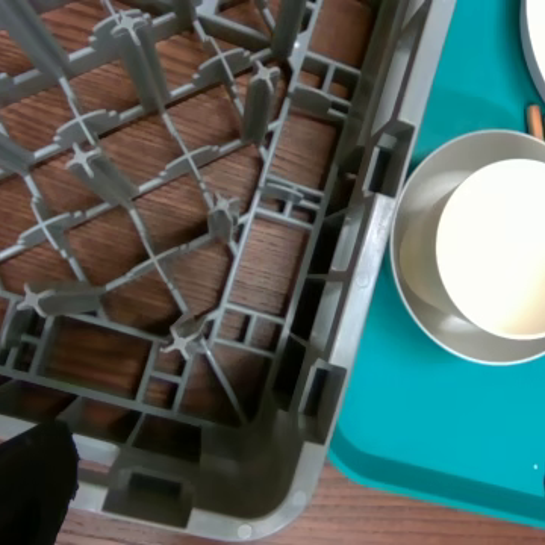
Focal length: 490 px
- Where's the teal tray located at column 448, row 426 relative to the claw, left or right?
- right
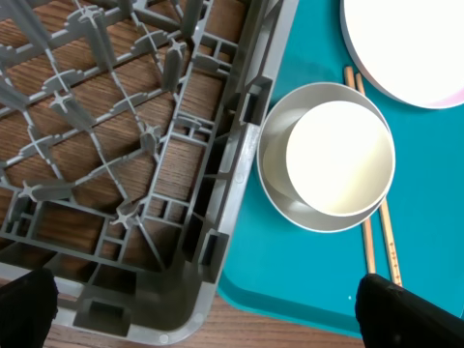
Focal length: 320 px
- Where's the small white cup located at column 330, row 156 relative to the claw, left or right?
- right
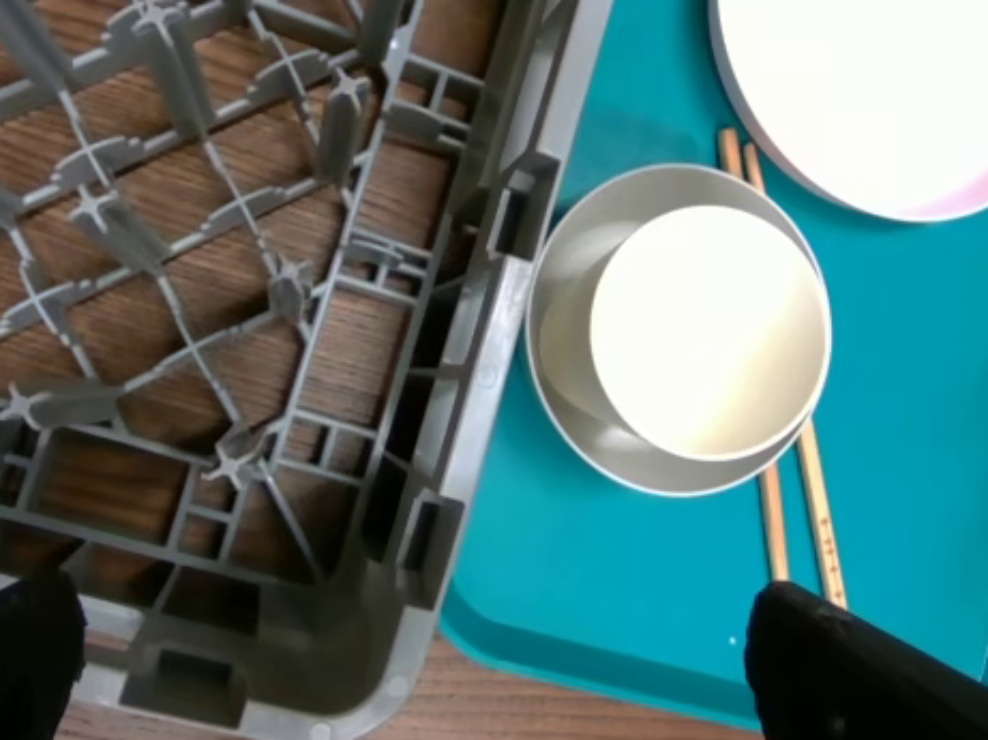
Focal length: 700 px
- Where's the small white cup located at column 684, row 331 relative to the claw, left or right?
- right
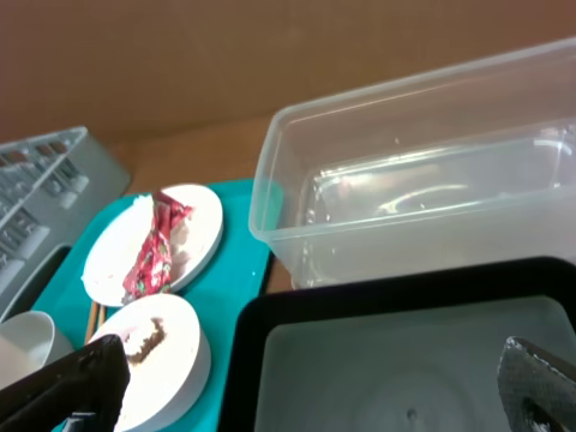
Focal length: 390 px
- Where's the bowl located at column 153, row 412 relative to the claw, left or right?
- left
